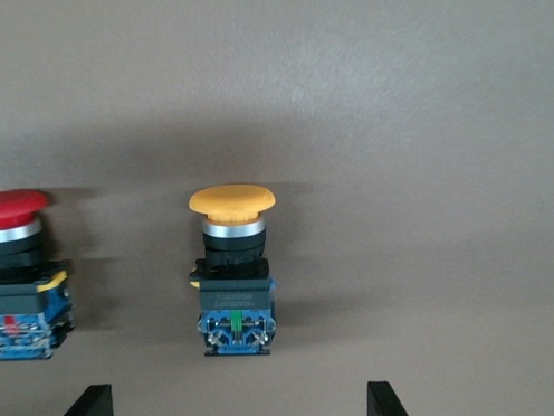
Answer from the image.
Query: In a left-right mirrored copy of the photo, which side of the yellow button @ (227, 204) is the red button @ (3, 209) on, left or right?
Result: right
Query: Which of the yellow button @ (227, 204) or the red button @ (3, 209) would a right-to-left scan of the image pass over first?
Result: the yellow button
